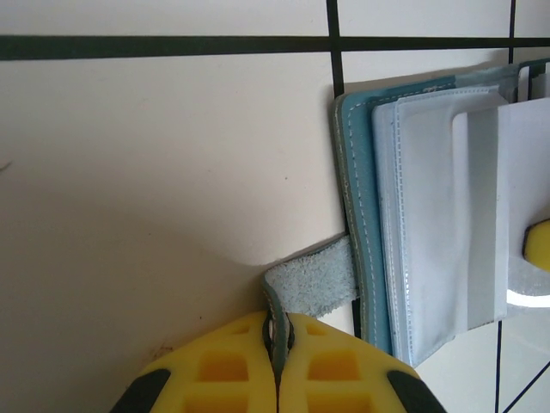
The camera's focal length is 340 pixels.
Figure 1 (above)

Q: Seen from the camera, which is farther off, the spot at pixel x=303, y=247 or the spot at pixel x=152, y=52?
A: The spot at pixel x=303, y=247.
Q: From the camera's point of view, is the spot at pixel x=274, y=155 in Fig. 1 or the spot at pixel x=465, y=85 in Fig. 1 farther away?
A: The spot at pixel x=465, y=85 in Fig. 1.
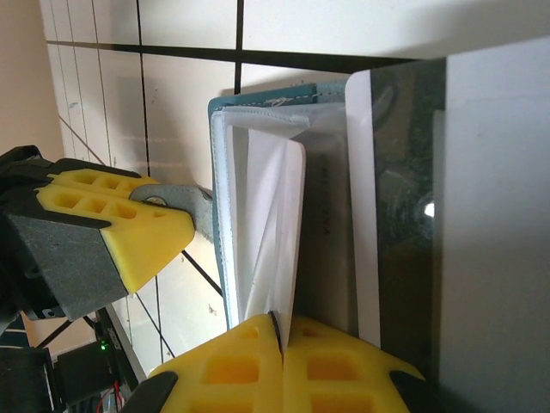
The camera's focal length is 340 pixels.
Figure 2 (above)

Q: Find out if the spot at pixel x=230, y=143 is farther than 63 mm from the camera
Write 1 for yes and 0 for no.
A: 1
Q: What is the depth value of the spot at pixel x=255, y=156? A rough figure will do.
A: 91 mm.
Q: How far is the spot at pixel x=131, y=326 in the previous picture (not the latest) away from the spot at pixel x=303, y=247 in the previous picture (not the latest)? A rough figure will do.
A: 48 mm.
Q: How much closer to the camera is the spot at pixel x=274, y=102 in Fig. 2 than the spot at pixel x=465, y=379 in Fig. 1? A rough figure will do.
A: 69 mm.
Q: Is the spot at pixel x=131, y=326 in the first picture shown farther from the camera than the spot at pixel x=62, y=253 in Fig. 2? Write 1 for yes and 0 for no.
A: 0
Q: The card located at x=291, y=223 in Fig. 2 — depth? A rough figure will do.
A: 74 mm.
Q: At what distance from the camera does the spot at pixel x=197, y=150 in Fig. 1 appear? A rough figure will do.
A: 76 mm.
